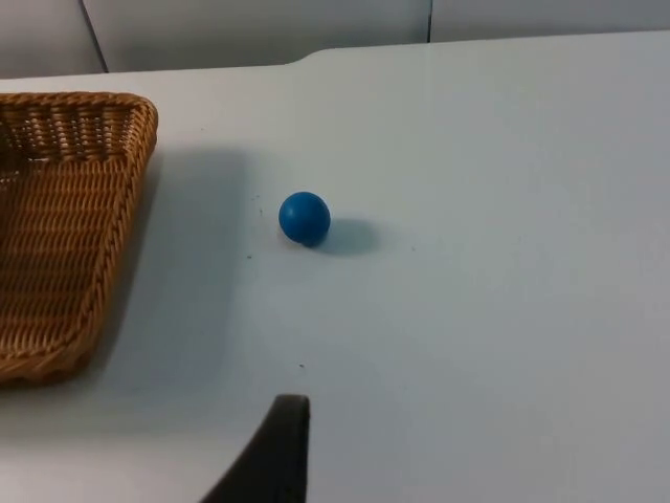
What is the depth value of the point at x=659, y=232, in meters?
0.521 meters or so.
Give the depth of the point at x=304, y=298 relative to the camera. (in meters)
Roughly 0.497 meters.
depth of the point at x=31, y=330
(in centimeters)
Approximately 47.7 centimeters.
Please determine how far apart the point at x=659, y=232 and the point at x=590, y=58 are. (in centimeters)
roughly 26.6 centimeters
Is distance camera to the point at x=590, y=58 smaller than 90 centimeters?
yes
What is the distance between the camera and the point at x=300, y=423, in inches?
That's 4.1 inches.
